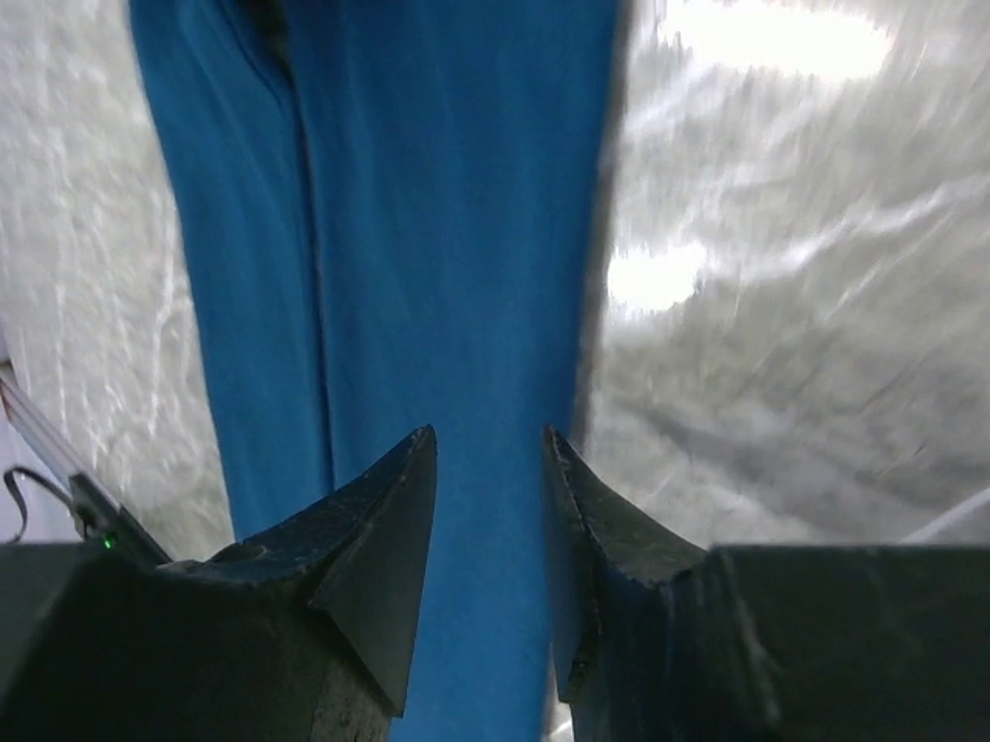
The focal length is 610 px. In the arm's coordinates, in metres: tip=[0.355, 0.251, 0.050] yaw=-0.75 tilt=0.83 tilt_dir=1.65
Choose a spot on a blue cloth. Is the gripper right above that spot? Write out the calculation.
Blue cloth: at (449, 116)
Where the gripper would land: (558, 403)
Error right in the image ≈ -0.035 m
Error up in the image ≈ 0.076 m
Image right, in the arm's axes = (cos(yaw), sin(yaw)) = (cos(-0.75), sin(-0.75)) = (0.732, -0.682)
Image up, in the arm's axes = (-sin(yaw), cos(yaw)) = (0.682, 0.732)
Move = error right × image right + error up × image up = -0.035 × (0.732, -0.682) + 0.076 × (0.682, 0.732) = (0.026, 0.080) m
New position = tip + move = (0.355, 0.251) + (0.026, 0.080) = (0.381, 0.331) m
Length of the move = √(0.026² + 0.080²) = 0.084 m
Lined up (within 0.02 m)? 0.084 ≥ 0.02, so no
